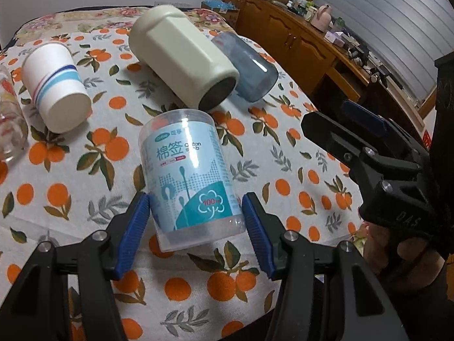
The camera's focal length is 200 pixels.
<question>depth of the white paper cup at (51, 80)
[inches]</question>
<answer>5.5 inches.</answer>
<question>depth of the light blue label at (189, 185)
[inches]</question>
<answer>4.1 inches.</answer>
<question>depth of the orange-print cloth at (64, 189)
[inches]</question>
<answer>5.6 inches.</answer>
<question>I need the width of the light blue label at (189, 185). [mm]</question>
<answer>48 millimetres.</answer>
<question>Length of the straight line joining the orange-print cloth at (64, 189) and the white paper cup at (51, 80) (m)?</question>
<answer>0.098 metres.</answer>
